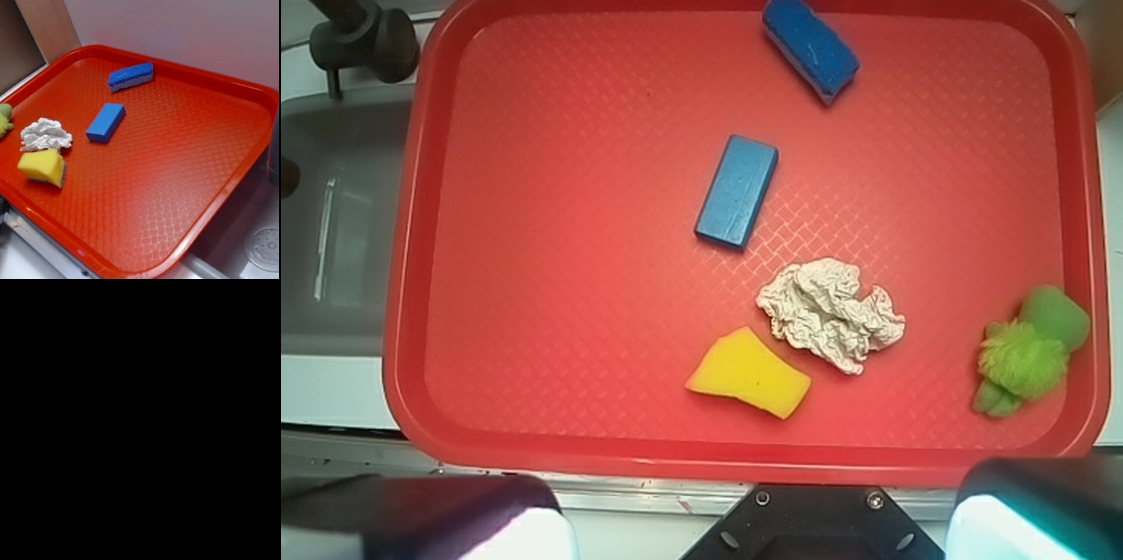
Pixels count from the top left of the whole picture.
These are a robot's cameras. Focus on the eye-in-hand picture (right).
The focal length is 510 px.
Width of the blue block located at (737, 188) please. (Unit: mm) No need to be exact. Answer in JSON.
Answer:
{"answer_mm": 29}
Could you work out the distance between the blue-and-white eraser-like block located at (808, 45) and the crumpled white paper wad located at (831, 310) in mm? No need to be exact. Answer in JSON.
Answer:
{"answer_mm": 159}
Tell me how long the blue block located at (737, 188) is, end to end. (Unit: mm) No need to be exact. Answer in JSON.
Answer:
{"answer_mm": 63}
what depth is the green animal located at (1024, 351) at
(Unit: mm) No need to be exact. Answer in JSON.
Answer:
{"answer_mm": 254}
